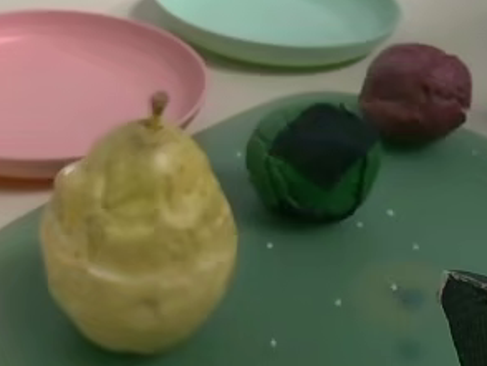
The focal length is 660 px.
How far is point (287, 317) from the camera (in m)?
0.264
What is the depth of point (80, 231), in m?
0.210
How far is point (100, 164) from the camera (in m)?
0.210
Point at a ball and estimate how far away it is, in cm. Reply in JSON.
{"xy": [313, 153], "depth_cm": 28.1}
